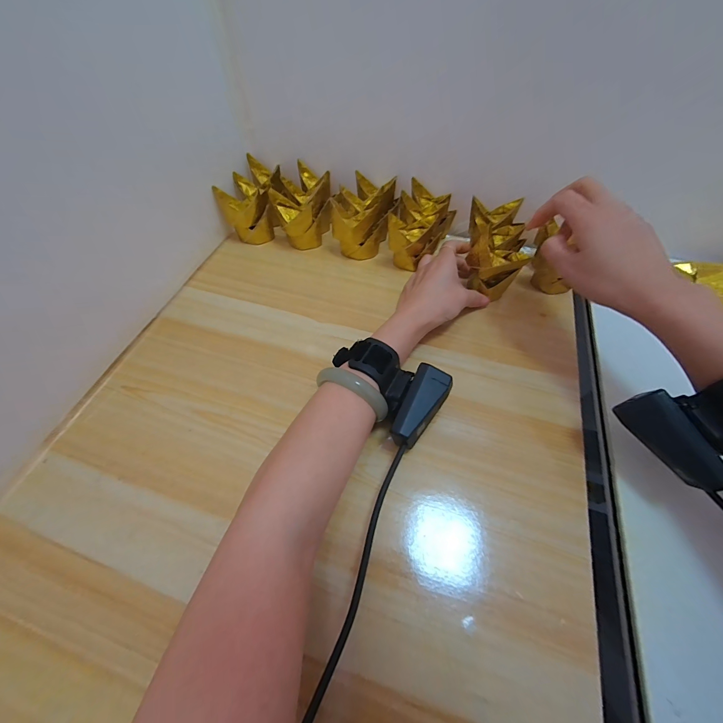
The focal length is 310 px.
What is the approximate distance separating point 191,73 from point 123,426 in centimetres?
47.8

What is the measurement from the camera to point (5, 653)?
0.20 meters

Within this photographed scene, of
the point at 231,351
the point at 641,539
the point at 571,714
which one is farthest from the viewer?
the point at 231,351

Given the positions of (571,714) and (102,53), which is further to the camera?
(102,53)

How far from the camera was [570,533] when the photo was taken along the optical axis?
237 mm

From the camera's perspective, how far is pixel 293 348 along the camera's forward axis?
336mm

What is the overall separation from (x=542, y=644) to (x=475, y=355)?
229mm

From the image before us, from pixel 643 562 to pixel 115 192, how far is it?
0.63m

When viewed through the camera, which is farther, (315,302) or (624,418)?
(315,302)

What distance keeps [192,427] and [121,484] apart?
6.7 centimetres

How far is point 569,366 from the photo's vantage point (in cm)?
32.2

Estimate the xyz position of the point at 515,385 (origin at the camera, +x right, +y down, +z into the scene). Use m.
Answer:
(0.152, 0.023, 0.309)

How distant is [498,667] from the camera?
0.646 feet

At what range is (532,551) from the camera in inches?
9.15

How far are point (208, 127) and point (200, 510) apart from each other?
1.664 feet

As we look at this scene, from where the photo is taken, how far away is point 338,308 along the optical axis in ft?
1.21

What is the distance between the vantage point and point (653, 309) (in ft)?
0.75

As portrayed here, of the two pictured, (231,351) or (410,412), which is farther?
(231,351)

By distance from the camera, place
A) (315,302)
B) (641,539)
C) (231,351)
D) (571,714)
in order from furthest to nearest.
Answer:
(315,302), (231,351), (641,539), (571,714)

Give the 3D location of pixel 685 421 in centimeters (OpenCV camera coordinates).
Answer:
(22.2, 4.1, 21.5)

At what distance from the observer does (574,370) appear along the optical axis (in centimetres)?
31.9

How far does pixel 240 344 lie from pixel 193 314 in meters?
0.08

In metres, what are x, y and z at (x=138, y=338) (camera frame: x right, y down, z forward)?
(-0.248, -0.026, 0.348)
